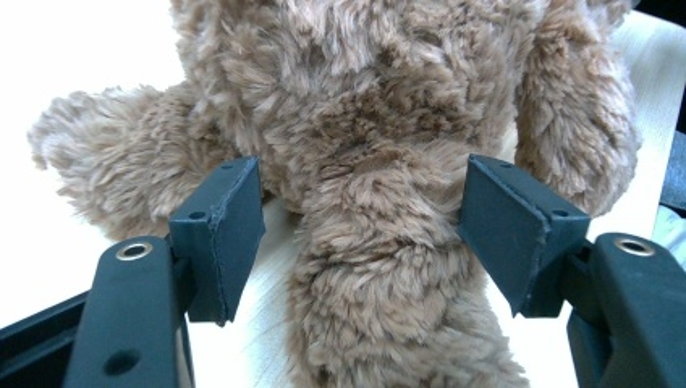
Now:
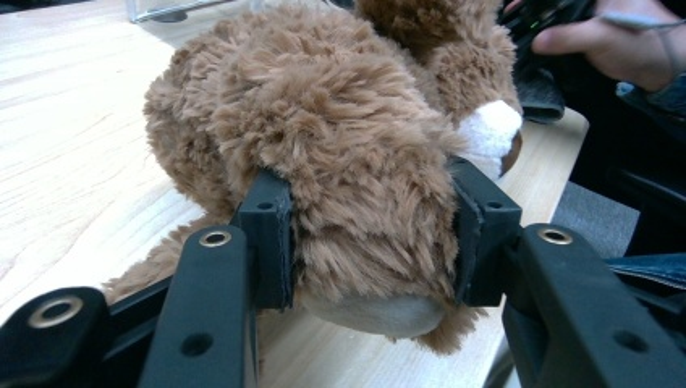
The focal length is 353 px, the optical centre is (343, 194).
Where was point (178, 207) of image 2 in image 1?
hidden
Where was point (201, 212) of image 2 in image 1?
hidden
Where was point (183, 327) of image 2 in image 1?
on the gripper
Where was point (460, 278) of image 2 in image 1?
on the gripper
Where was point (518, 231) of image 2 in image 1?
on the gripper
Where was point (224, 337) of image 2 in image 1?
on the gripper
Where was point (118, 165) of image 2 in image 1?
hidden
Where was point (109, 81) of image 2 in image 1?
[118, 16]
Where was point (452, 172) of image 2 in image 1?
moved
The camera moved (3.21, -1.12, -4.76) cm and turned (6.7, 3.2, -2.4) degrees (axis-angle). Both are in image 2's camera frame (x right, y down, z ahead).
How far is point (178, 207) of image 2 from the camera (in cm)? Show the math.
Match in image 1: hidden, so can't triangulate
Estimated depth: about 25.2 cm
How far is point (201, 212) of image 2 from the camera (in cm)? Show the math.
Match in image 1: hidden, so can't triangulate
Estimated depth: about 25.2 cm
